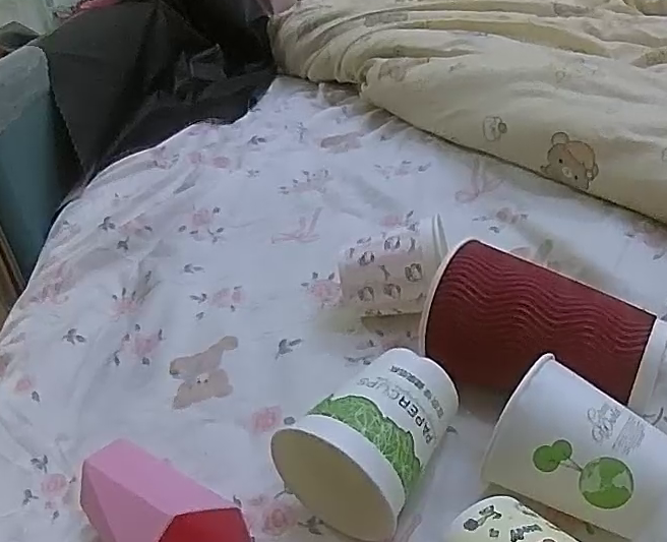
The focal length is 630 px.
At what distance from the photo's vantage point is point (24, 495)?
1.194 feet

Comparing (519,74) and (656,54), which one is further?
(656,54)

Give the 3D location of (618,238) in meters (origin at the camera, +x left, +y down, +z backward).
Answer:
(-0.214, -0.030, -0.444)

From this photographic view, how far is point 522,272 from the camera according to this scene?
0.341 meters

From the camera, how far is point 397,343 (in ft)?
1.388

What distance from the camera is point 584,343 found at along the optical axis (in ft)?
1.002

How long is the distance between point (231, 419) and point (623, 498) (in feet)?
0.799

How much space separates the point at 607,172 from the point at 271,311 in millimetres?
290

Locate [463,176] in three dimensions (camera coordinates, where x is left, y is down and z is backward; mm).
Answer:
(-122, -94, -599)

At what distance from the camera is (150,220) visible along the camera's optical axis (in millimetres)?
630

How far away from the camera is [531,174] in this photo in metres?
0.572

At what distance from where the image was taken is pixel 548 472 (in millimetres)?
255

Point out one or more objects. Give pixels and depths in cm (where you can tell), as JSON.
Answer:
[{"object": "pink faceted cup", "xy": [161, 521], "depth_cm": 25.3}, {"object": "pink patterned cup", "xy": [383, 273], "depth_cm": 41.7}, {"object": "green globe", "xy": [607, 483], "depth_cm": 24.1}, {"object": "dark red ripple cup", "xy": [540, 319], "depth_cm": 31.9}, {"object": "green band", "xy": [364, 440]}]

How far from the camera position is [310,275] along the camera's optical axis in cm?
50.8

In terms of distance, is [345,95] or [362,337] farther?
[345,95]

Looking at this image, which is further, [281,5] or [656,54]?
[281,5]

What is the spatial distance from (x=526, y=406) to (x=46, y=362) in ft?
1.236

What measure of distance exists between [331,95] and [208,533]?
2.369 ft
